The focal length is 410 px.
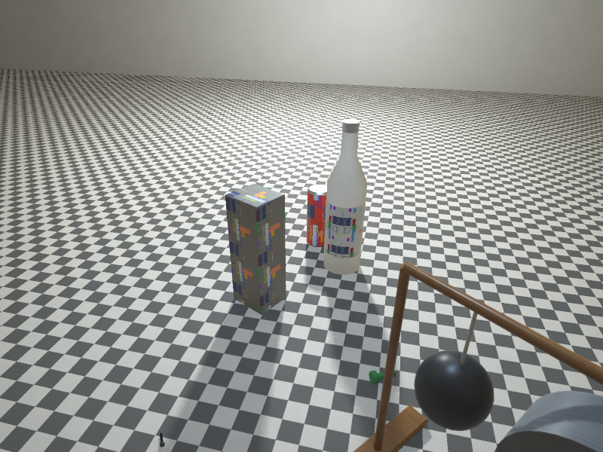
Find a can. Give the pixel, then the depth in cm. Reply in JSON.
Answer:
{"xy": [316, 215], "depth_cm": 87.7}

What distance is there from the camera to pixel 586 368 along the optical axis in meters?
0.260

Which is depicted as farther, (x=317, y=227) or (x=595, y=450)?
(x=317, y=227)

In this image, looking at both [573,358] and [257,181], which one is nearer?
[573,358]

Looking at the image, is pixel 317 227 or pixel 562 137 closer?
pixel 317 227

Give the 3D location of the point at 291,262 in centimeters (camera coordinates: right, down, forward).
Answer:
(-2.2, 7.8, 86.3)

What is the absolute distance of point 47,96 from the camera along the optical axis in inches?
95.69

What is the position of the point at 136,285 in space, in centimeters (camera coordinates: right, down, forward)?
(-31.9, 11.5, 78.7)

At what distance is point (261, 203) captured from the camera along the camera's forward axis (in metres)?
0.627

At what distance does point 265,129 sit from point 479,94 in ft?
5.179

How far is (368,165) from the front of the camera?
4.608ft

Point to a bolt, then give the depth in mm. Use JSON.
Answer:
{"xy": [377, 377], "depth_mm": 575}

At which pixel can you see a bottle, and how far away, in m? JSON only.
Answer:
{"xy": [345, 206], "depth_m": 0.753}

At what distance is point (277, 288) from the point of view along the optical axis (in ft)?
2.376

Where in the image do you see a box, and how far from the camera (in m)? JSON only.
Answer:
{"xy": [257, 246], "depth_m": 0.648}

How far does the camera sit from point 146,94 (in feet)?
8.208

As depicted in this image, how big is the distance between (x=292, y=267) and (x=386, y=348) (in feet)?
0.905

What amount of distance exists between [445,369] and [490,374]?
0.319 m

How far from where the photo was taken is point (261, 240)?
0.647 meters

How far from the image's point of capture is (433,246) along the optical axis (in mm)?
926

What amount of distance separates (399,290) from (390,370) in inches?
4.00
